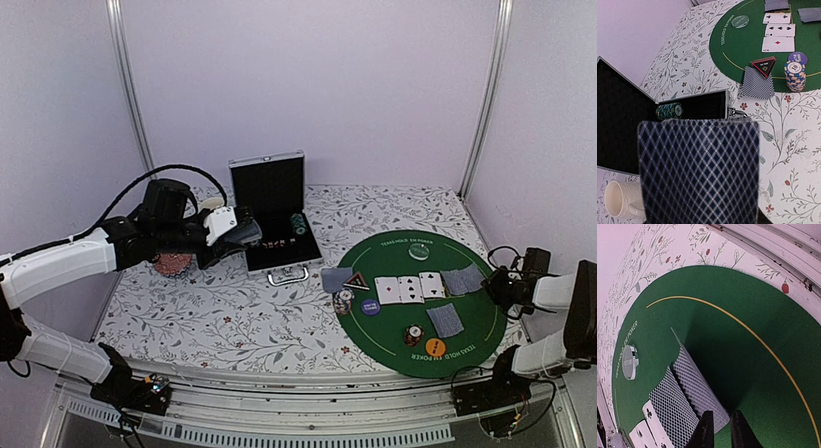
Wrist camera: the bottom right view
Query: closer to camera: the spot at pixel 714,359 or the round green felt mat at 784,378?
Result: the round green felt mat at 784,378
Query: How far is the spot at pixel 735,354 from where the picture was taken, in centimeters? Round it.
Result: about 12 centimeters
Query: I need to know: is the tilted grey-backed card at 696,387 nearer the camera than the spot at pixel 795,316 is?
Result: no
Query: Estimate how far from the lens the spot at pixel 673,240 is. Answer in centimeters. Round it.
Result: about 21 centimeters
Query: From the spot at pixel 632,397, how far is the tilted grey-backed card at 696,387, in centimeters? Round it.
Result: about 18 centimeters
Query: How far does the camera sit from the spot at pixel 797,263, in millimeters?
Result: about 110 millimeters
